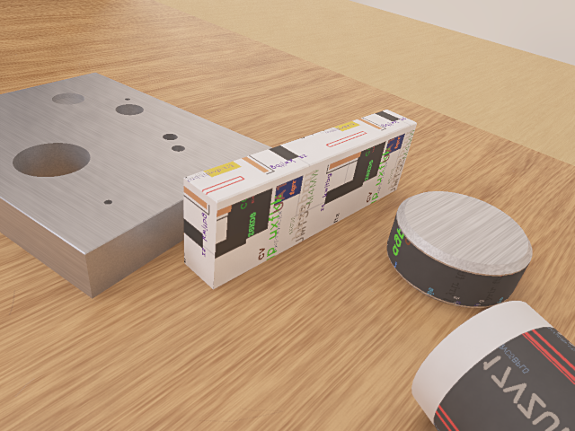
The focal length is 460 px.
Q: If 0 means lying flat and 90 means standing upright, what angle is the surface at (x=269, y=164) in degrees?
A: Approximately 0 deg
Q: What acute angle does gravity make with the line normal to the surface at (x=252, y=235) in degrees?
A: Approximately 90 deg
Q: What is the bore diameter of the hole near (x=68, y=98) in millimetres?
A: Approximately 25 mm
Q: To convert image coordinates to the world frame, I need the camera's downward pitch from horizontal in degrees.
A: Approximately 35 deg
